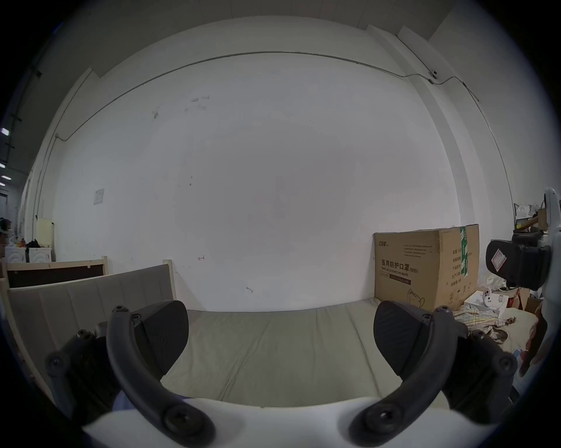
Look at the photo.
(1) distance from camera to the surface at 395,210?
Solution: 1158 mm
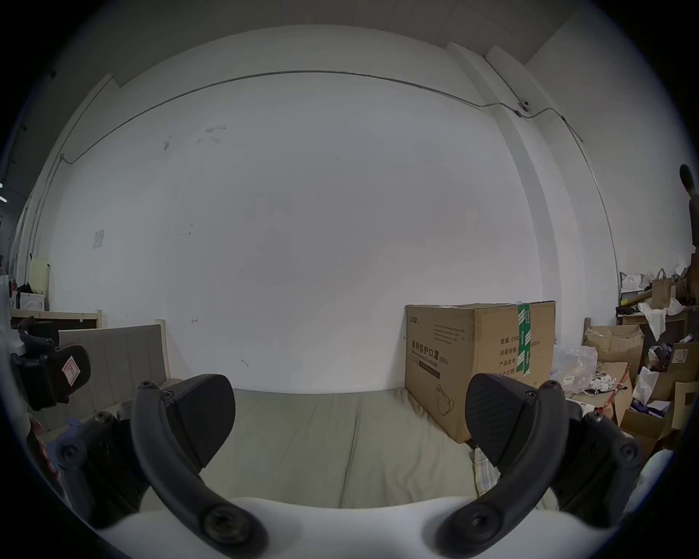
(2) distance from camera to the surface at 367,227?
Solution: 1199 mm
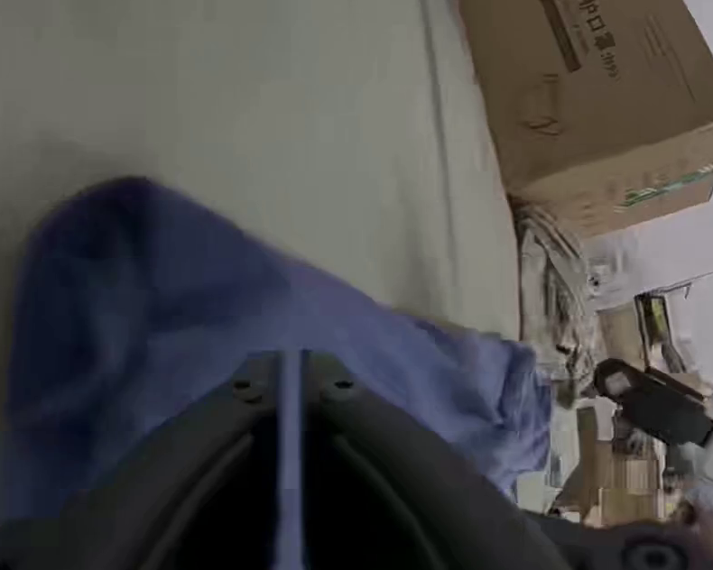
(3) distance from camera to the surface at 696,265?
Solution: 2888 mm
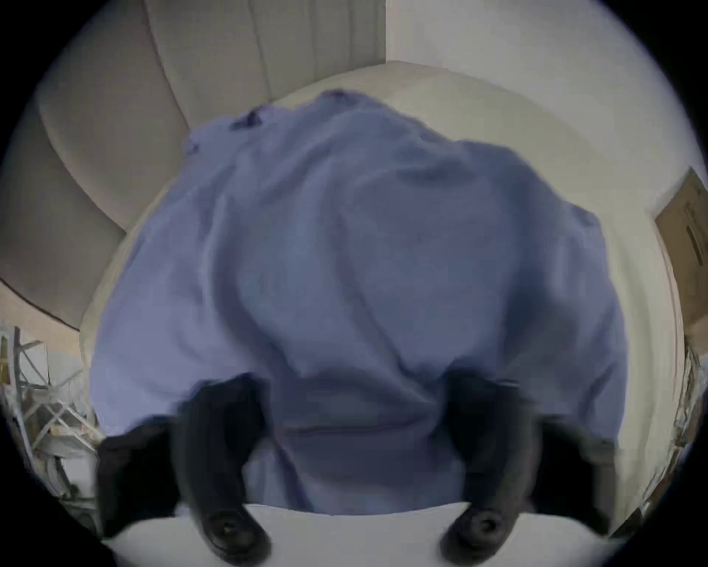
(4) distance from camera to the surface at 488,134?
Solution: 184 mm
